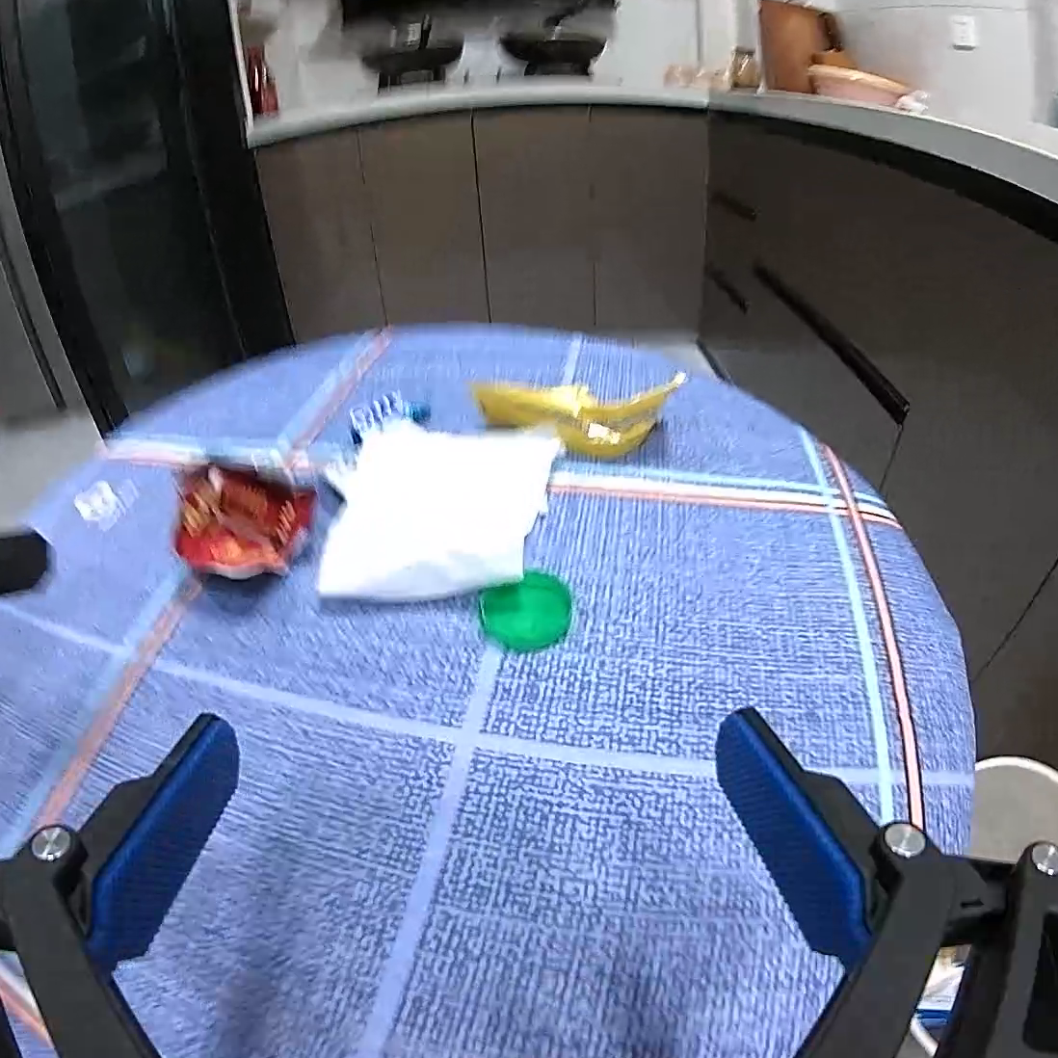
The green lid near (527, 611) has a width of 4.0 centimeters.
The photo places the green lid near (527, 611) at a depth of 24.0 centimeters.
